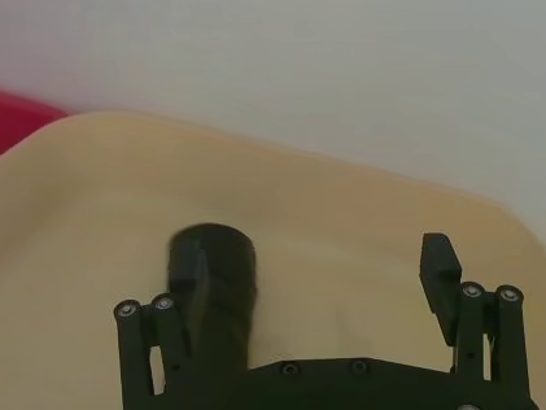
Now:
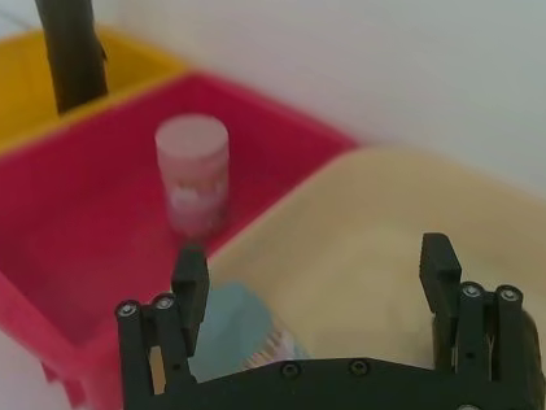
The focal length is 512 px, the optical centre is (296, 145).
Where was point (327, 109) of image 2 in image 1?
[41, 89]
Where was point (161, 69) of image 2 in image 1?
out of view
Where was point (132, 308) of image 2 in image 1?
on the gripper
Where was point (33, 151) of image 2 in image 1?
out of view
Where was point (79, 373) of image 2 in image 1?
out of view
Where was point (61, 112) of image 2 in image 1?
out of view
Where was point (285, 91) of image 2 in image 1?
out of view
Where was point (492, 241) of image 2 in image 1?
[200, 180]
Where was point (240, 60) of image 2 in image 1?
out of view
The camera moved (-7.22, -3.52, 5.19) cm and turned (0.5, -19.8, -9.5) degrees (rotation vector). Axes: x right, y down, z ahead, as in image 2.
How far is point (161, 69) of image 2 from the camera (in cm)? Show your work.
Match in image 1: out of view, so can't triangulate
Estimated depth ≈ 46.8 cm
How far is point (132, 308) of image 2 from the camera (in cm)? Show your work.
Match in image 1: it moves with the camera, so can't triangulate
Estimated depth ≈ 15.1 cm
